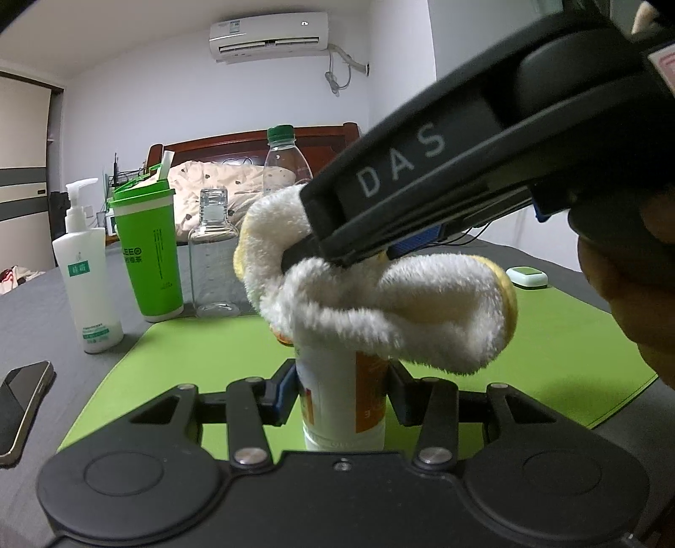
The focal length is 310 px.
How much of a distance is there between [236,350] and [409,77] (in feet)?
4.348

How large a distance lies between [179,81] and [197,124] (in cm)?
40.9

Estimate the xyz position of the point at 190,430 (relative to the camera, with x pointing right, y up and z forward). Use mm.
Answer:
(-42, -38, 72)

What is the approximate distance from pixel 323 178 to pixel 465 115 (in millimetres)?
34

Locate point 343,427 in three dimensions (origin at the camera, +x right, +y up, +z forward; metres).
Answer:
(-0.001, -0.054, 0.115)

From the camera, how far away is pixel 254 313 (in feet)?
1.199

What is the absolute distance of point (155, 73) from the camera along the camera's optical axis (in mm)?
1583

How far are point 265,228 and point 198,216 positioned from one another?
3.193ft

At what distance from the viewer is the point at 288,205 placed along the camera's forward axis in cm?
12.3

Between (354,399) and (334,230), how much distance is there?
0.218 feet

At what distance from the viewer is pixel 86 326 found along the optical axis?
252mm

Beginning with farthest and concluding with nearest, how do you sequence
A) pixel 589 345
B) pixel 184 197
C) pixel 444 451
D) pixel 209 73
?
pixel 209 73, pixel 184 197, pixel 589 345, pixel 444 451

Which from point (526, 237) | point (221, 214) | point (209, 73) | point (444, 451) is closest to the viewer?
point (444, 451)

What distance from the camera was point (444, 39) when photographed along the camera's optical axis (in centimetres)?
81.7

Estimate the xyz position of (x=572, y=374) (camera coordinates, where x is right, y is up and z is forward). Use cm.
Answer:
(17.9, -6.6, 19.3)

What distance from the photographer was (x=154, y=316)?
344mm

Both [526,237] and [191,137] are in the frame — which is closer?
[526,237]

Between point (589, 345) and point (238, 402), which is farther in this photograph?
point (589, 345)

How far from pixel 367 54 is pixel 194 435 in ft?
7.828

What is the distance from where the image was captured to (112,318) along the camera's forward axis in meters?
0.278

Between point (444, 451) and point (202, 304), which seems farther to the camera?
point (202, 304)

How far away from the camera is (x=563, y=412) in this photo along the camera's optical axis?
158 millimetres

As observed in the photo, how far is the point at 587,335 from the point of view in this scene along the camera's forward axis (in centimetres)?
24.2
